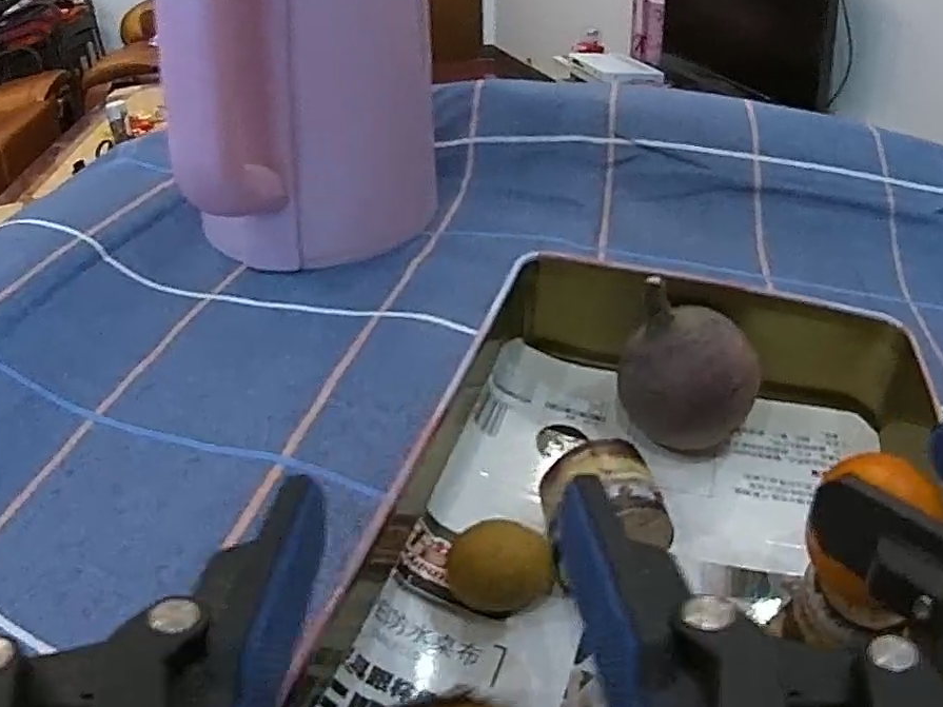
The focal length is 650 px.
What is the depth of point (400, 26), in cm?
29.0
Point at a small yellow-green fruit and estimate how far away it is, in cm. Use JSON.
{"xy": [498, 565], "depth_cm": 15.0}
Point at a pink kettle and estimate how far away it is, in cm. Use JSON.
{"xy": [301, 52], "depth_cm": 26.1}
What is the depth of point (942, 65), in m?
1.041
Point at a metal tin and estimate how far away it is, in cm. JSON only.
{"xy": [907, 362], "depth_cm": 18.0}
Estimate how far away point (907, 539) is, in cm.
9.3
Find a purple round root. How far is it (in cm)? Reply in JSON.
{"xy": [688, 381], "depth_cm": 18.7}
